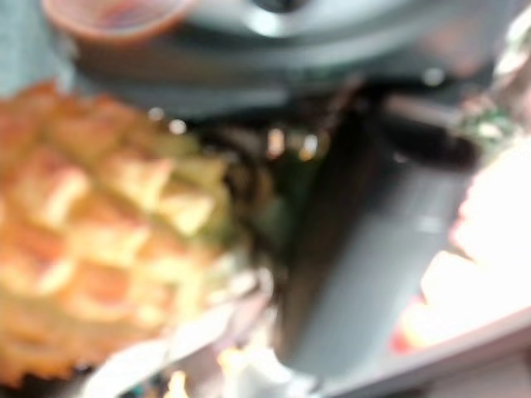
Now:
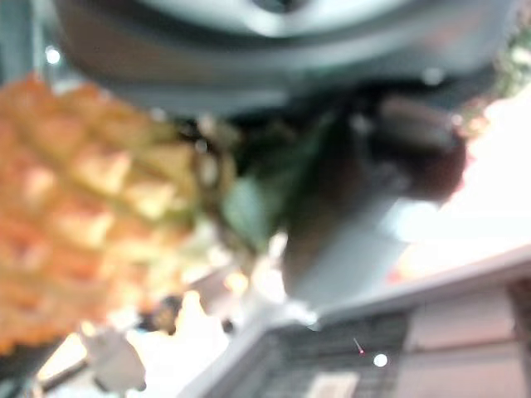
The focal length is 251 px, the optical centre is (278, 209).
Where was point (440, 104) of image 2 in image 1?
on the gripper
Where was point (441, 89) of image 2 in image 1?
on the gripper
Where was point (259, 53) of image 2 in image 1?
on the gripper
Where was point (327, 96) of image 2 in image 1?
on the gripper
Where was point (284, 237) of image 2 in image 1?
[253, 278]
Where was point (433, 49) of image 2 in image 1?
on the gripper
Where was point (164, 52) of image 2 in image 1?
on the gripper
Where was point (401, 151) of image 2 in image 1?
on the gripper
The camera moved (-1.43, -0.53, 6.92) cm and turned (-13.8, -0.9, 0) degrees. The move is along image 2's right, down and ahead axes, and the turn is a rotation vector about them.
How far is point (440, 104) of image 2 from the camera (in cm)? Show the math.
In image 1: it moves with the camera, so can't triangulate
Depth ~ 5.3 cm
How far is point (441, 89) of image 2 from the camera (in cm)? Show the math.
In image 1: it moves with the camera, so can't triangulate
Depth ~ 5.4 cm
